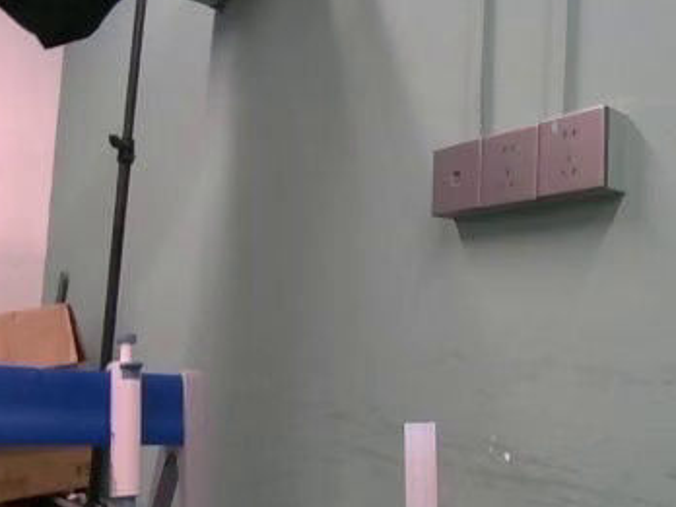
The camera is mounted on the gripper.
Which is the more faraway one, the surface at (366, 218) or the surface at (47, 319)? Answer in a sentence.
Comparing how far the surface at (366, 218) and the surface at (47, 319) are from the camera, the farther is the surface at (47, 319).
Which one is more in the foreground, the surface at (484, 471) or the surface at (337, 199)? Answer in a sentence.
Of the surface at (337, 199) and the surface at (484, 471), the one nearer the lens is the surface at (484, 471).
Please compare the surface at (68, 90) and the surface at (168, 317) and say which is nearer to the camera. Answer in a sentence.
Looking at the surface at (68, 90) and the surface at (168, 317), the camera sits closer to the surface at (168, 317).
How far back from the lens is the surface at (179, 210)? Answer in a sentence.
The camera is separated from the surface at (179, 210) by 1.7m.
I'm wondering how far the surface at (47, 319) is from the surface at (168, 317). Answer in a sentence.
Taking depth into account, the surface at (168, 317) and the surface at (47, 319) are 0.3m apart.
